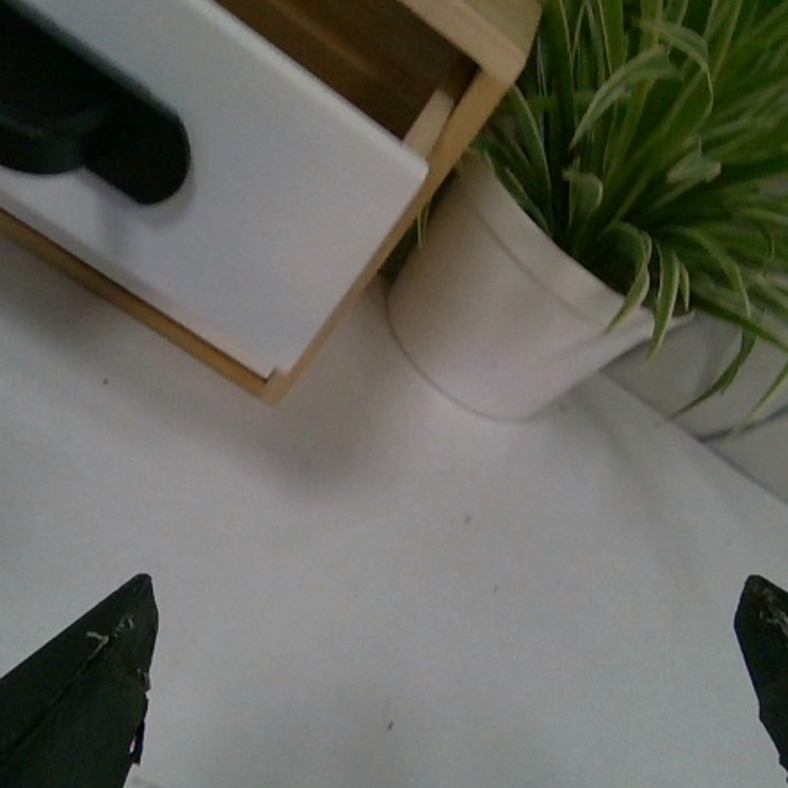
To reach the white pot at (509, 303), does the drawer at (251, 212) need to go left or right, judging by the image?
right
To get to the drawer at (251, 212), which way along the depth axis does the white pot at (509, 303) move, closer to the camera or farther from it?
closer
